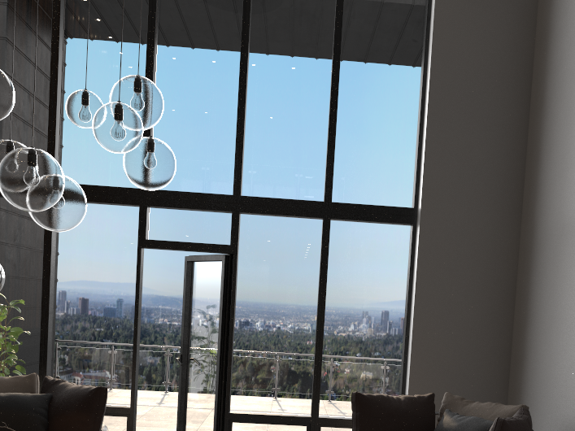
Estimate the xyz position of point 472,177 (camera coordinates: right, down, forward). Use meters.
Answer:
(1.72, -0.35, 6.70)

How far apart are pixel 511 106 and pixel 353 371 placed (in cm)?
289

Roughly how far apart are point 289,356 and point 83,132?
2.84m

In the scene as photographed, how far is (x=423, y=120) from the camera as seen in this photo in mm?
6929

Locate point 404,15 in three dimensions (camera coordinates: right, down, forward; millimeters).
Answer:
(1121, -1868, 7160)

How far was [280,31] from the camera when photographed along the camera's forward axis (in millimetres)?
7146

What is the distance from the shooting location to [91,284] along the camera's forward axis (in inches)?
270

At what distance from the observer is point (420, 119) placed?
273 inches

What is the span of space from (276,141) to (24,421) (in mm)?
3467

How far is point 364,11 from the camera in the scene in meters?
7.16

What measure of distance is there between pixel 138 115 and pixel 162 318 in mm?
22022

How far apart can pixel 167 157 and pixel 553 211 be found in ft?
12.1

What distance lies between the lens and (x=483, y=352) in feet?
21.3

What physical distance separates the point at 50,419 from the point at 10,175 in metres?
2.84

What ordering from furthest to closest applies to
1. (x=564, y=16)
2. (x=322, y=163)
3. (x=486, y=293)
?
(x=322, y=163) > (x=486, y=293) > (x=564, y=16)

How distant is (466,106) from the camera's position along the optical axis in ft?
22.2

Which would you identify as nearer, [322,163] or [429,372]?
[429,372]

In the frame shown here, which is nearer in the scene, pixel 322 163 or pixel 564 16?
pixel 564 16

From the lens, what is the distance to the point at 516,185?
21.9 ft

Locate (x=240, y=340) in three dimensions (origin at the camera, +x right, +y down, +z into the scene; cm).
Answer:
(-46, 119, 679)

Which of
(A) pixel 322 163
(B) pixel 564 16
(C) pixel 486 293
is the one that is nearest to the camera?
(B) pixel 564 16

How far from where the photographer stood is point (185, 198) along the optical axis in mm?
6852
